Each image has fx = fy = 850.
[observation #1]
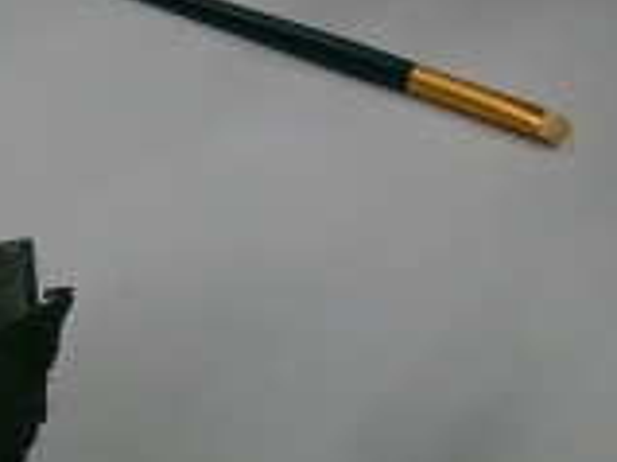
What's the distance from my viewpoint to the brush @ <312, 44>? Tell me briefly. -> Looks like 0.229m.
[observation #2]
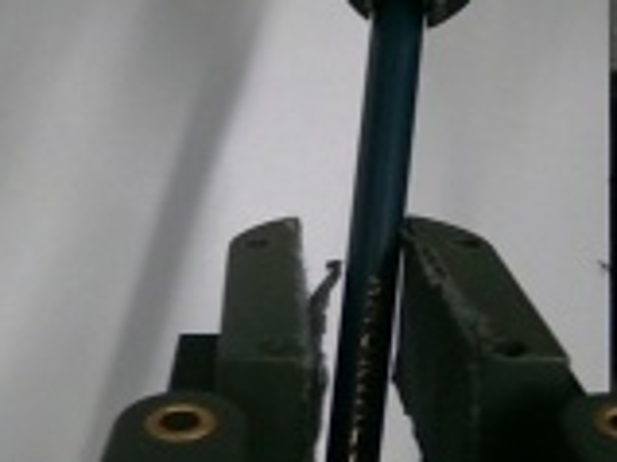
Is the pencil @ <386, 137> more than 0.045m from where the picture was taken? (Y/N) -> Y
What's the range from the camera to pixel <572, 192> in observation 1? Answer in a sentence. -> That's 0.210m.
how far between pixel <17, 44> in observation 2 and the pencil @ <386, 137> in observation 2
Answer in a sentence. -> The distance is about 0.133m.
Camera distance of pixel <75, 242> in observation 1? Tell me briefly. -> Approximately 0.189m.
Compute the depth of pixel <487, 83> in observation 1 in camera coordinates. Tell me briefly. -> 0.232m or so.
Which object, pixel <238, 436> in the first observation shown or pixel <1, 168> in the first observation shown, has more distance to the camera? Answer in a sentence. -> My answer is pixel <1, 168> in the first observation shown.
